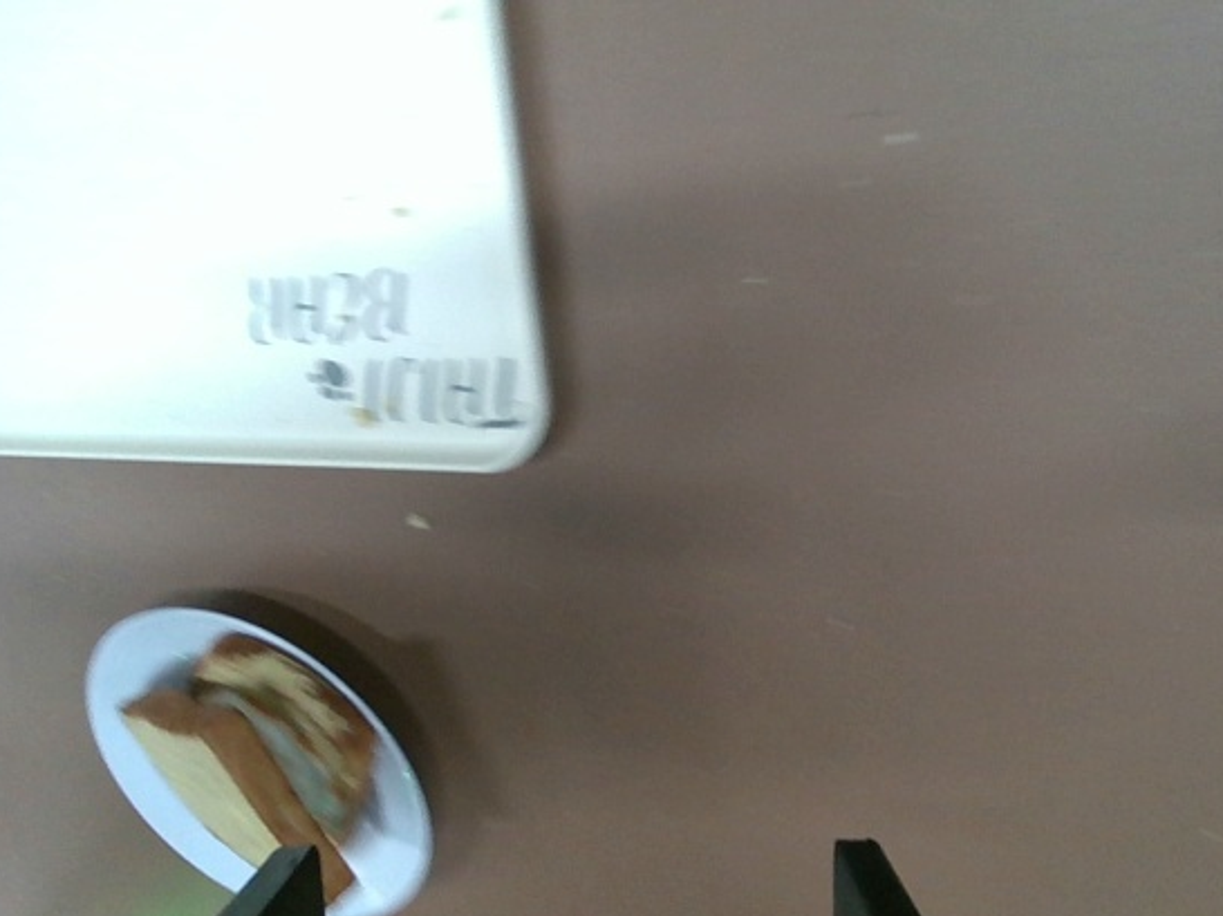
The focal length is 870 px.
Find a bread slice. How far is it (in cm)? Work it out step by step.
Pixel: (307, 722)
Edges: (218, 641), (366, 797)
Size in pixels = √((366 - 218)² + (797 - 641)²) = 215 px
True size ≈ 11.0 cm
Distance = focal length × true size / size in pixels = 870 × 11.0 / 215 = 44.5 cm
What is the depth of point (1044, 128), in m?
0.274
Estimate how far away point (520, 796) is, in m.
0.477
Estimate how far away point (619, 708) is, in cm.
42.9
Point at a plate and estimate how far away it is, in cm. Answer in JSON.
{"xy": [153, 650], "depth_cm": 47.0}
